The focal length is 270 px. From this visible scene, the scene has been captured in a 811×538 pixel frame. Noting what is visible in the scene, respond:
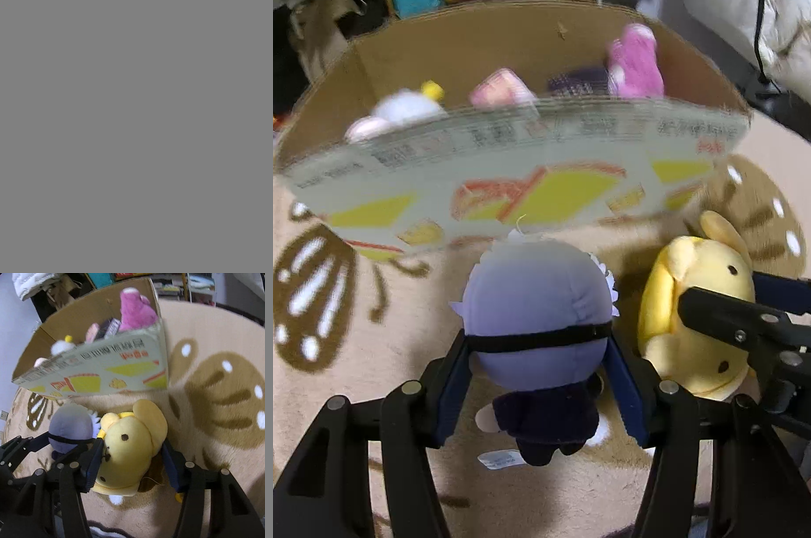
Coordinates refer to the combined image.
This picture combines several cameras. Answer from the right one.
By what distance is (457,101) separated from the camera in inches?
7.88

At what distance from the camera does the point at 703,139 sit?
11.0cm

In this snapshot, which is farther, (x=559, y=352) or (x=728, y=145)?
(x=728, y=145)

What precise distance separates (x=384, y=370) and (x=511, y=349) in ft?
0.332

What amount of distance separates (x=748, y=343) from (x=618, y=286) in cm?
9.6

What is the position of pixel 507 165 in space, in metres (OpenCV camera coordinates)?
(-0.014, -0.044, 0.109)

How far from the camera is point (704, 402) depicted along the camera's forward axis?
6.6 cm

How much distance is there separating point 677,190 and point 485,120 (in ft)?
0.437

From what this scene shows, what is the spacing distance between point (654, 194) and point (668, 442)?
5.72 inches

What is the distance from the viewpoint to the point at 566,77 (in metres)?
0.139

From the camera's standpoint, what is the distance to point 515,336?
0.092 metres

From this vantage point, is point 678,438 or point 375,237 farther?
point 375,237

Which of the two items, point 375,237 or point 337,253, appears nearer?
point 375,237

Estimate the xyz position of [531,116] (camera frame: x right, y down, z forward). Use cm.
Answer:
(-0.4, -5.4, 8.5)

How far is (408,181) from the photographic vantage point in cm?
10.0

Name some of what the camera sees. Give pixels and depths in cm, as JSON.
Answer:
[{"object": "beige rug", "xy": [324, 373], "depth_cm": 12.9}, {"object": "purple plush doll", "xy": [534, 302], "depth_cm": 9.3}, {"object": "yellow plush dog", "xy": [706, 270], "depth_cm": 11.0}, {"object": "cardboard box", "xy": [508, 183], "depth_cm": 12.1}, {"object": "pink plush toy", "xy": [635, 65], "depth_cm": 13.2}]

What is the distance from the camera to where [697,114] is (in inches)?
3.65

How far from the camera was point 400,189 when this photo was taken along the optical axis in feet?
0.341
